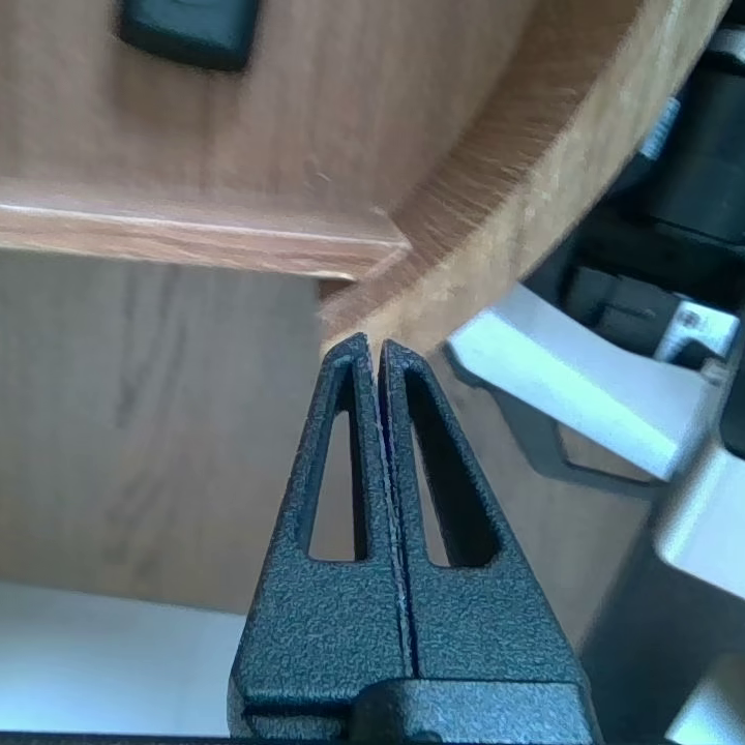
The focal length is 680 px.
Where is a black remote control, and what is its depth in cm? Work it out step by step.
Location: (197, 32)
Edges: (119, 35), (252, 35)
Size in pixels = 252 - 119 = 133 px
Actual size ~ 4.7 cm
Depth = focal length * actual size / size in pixels = 680 * 4.7 / 133 = 24.0 cm
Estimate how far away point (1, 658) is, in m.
0.900
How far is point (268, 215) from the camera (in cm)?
25.1
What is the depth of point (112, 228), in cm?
22.1
